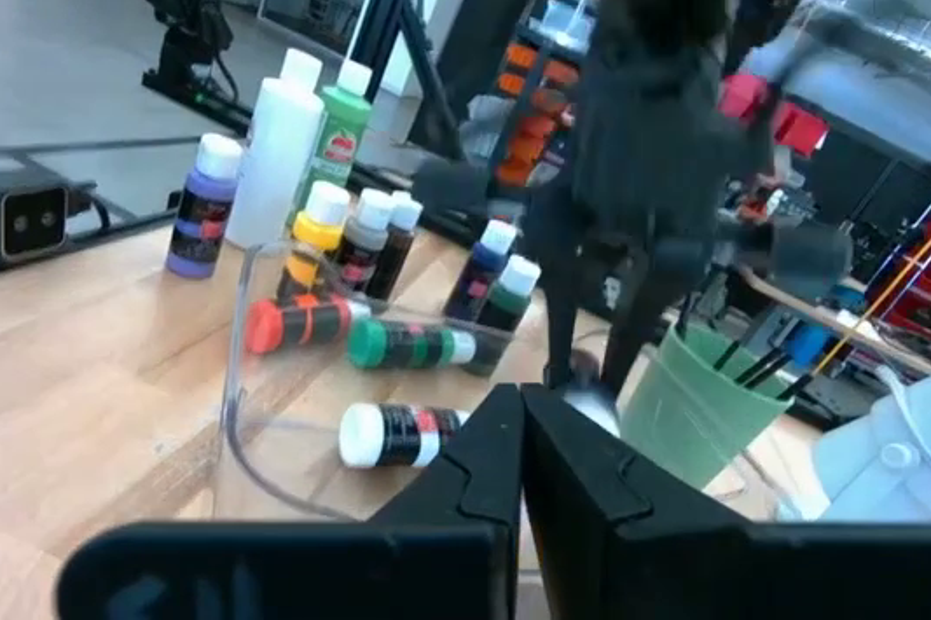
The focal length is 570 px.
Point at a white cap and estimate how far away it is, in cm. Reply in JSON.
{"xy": [220, 151], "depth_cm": 38.2}
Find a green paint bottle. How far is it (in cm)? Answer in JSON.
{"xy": [344, 103], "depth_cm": 51.6}
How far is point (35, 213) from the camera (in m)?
0.341
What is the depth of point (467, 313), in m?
0.527
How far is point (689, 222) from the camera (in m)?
0.219
